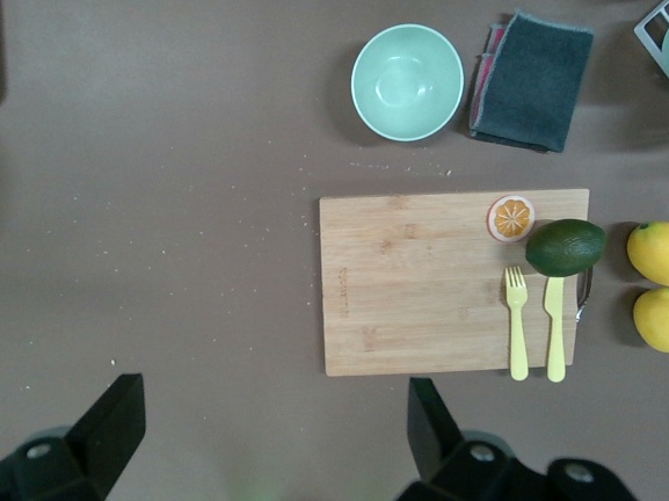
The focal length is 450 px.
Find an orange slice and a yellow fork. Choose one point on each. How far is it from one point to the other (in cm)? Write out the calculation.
Orange slice: at (511, 213), depth: about 53.7 cm
Yellow fork: at (517, 297), depth: about 55.3 cm
Offset in the image plane: about 10.4 cm
Depth offset = 55.3 - 53.7 = 1.6 cm
Total distance = sqrt(offset in the image plane^2 + depth offset^2) = sqrt(10.4^2 + 1.6^2) = 10.5 cm
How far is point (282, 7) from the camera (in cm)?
50.7
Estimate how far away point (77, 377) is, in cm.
60.5
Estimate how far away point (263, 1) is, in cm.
50.5
